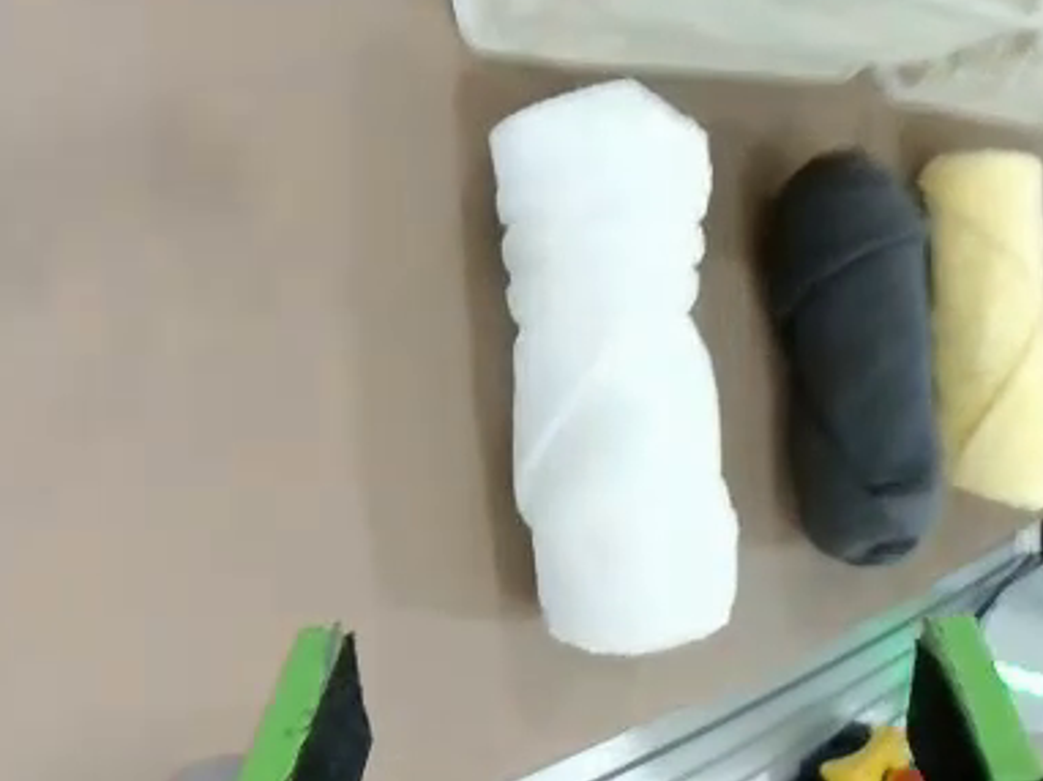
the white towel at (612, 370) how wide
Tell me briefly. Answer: Roughly 0.076 metres.
